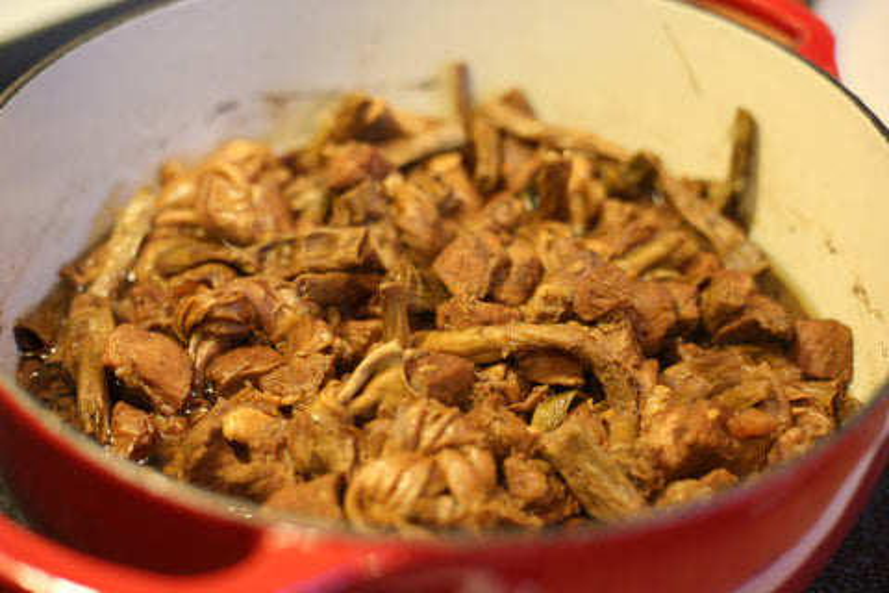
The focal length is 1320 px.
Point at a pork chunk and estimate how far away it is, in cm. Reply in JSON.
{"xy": [150, 365], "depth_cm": 36.4}
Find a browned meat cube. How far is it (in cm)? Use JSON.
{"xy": [695, 438], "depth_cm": 34.1}
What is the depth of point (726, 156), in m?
0.449
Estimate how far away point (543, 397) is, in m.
0.370
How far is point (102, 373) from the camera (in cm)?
37.3
